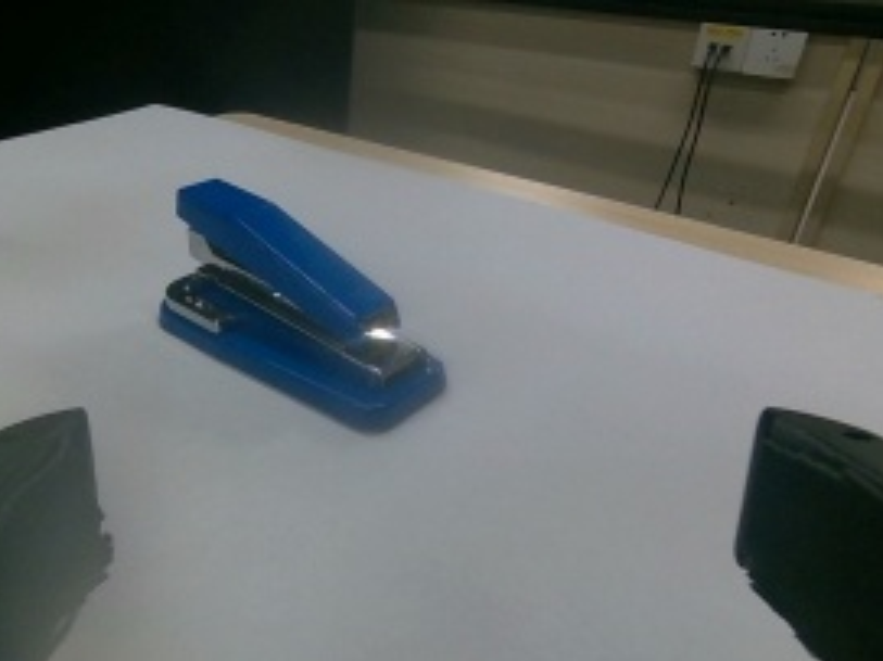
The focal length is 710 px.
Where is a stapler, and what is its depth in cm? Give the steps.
Location: (281, 310)
Opposite edges: (265, 382), (331, 251)
Apparent size = sqrt((331 - 265)**2 + (382 - 251)**2) = 147 px
Actual size ~ 5.8 cm
Depth = focal length * actual size / apparent size = 710 * 5.8 / 147 = 28.0 cm
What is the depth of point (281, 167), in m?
0.514
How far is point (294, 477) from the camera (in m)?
0.240
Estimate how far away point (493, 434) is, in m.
0.258
